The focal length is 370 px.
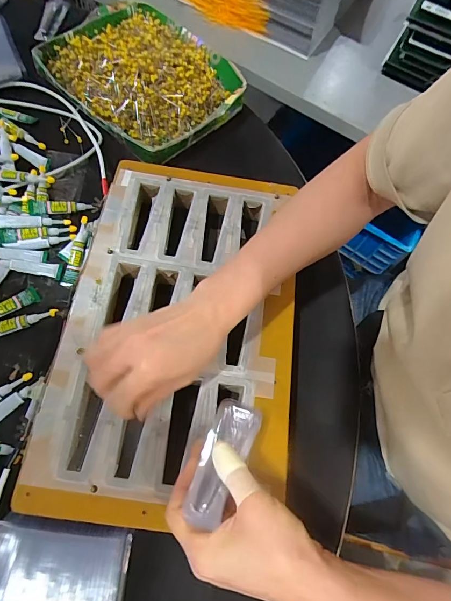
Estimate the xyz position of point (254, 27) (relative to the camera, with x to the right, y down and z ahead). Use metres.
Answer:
(0.051, -0.480, 0.654)

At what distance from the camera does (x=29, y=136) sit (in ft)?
1.622

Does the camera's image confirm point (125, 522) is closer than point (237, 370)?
Yes

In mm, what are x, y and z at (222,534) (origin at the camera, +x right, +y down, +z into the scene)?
(-2, 153, 237)

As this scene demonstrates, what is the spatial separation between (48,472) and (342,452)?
0.280 metres

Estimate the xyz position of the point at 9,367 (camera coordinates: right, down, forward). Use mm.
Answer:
(-225, 70, 374)

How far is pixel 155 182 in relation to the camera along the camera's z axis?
0.447 m

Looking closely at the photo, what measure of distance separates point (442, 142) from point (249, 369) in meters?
0.240

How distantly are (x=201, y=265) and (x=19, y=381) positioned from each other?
0.726 feet

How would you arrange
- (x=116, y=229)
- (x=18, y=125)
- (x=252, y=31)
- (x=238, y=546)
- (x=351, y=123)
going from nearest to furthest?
(x=238, y=546) < (x=116, y=229) < (x=18, y=125) < (x=351, y=123) < (x=252, y=31)

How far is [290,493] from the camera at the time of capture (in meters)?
0.353

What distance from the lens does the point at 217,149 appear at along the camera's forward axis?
0.536 meters

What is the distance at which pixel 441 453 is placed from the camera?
0.247m

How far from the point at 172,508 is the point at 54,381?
0.159m

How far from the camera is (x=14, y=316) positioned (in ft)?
1.282

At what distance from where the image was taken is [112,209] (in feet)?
1.382

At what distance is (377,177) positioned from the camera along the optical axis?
0.307 meters

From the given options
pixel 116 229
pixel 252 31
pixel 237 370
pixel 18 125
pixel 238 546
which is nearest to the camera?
pixel 238 546

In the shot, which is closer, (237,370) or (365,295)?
(237,370)

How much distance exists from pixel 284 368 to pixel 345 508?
0.148 meters

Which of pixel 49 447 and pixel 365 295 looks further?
pixel 365 295

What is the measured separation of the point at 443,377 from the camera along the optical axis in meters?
0.236
